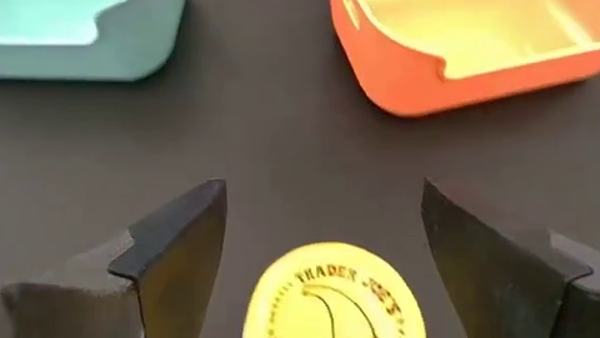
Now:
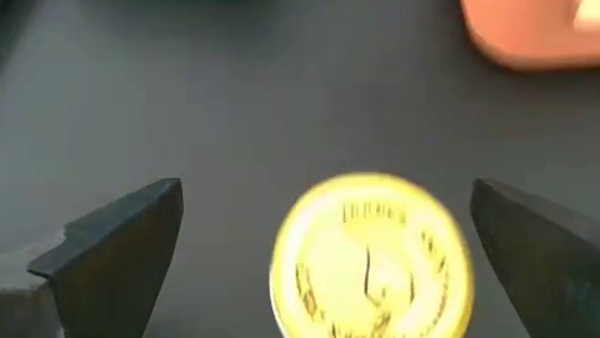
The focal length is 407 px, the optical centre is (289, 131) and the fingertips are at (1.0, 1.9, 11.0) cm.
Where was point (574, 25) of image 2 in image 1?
[444, 78]
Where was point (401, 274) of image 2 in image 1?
[361, 323]
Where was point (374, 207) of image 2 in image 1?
[325, 268]
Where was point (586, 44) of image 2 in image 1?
[456, 91]
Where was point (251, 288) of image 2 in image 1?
out of view
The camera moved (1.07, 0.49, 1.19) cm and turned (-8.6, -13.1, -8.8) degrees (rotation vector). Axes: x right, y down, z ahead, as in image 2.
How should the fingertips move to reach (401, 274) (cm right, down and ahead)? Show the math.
Match in image 1: (361, 323)
Lens distortion: small
Corrected for the turn = (361, 323) rotated by (8.6, 13.1, 8.8) degrees = (428, 277)
Parallax in x = 428 - 401 = 27 px
Pixels from centre = 428 - 289 = 139 px
Depth = (focal length × move right - pixels from centre × move ahead) / parallax = (407 × 1.07 - 139 × 1.19) / 27 = (435.49 - 165.41) / 27 = 270.08 / 27 = 10.0 cm
Right of the camera = (x - centre x) × depth / focal length = (401 - 289) × 10.0 / 407 = 2.8 cm
Down from the camera = (y - centre y) × depth / focal length = (274 - 131) × 10.0 / 407 = 3.5 cm
Offset = (right, down, depth) - fingertips = (2.8, 3.5, 10.0) - (1.0, 1.9, 11.0) = (1.8, 1.6, -1.0) cm
Would closing now pinch that exact spot? maybe
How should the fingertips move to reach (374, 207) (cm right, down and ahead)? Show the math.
Match in image 1: (325, 268)
Lens distortion: small
Corrected for the turn = (325, 268) rotated by (8.6, 13.1, 8.8) degrees = (402, 218)
Parallax in x = 402 - 374 = 28 px
Pixels from centre = 402 - 289 = 113 px
Depth = (focal length × move right - pixels from centre × move ahead) / parallax = (407 × 1.07 - 113 × 1.19) / 28 = (435.49 - 134.47) / 28 = 301.02 / 28 = 10.8 cm
Right of the camera = (x - centre x) × depth / focal length = (374 - 289) × 10.8 / 407 = 2.3 cm
Down from the camera = (y - centre y) × depth / focal length = (207 - 131) × 10.8 / 407 = 2.0 cm
Offset = (right, down, depth) - fingertips = (2.3, 2.0, 10.8) - (1.0, 1.9, 11.0) = (1.3, 0.1, -0.2) cm
Would closing now pinch that exact spot? yes
